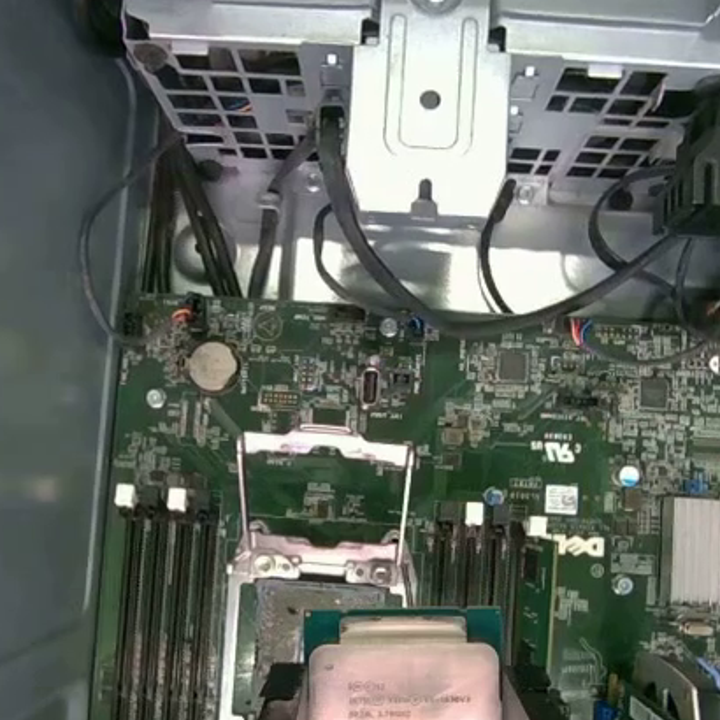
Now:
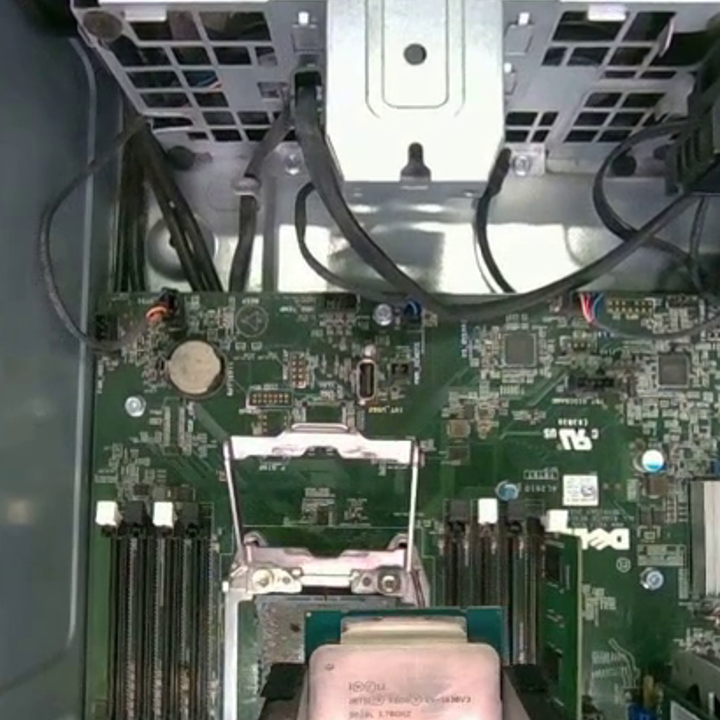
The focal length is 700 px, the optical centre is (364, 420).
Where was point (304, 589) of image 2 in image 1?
[302, 575]
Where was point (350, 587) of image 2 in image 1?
[344, 576]
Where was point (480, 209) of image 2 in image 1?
[484, 234]
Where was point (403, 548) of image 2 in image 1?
[395, 543]
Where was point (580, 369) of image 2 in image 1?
[568, 388]
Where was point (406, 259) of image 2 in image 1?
[413, 276]
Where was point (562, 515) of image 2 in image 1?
[543, 521]
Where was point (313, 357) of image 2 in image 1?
[322, 363]
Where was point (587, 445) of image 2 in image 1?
[570, 458]
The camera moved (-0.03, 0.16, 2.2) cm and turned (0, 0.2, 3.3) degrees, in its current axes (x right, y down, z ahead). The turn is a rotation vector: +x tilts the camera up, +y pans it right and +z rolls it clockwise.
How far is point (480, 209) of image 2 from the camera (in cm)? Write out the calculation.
Match in image 1: (484, 234)
Lens distortion: small
With the camera's turn undone = (484, 234) rotated by (0, -0.2, -3.3) degrees = (471, 228)
Shift in y = 228 - 209 = 19 px
Pixels from centre = 228 - 420 = -192 px
Depth = (focal length * move down - pixels from centre * move ahead) / shift = (700 * 0.16 - (-192) * 2.2) / 19 = (112 - (-422.4)) / 19 = 534.4 / 19 = 28.1 cm
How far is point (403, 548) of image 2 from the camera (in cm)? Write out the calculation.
Match in image 1: (395, 543)
Lens distortion: small
With the camera's turn undone = (395, 543) rotated by (0, -0.2, -3.3) degrees = (400, 541)
Shift in y = 541 - 548 = -7 px, too small to triangulate
Depth ≈ 25.9 cm
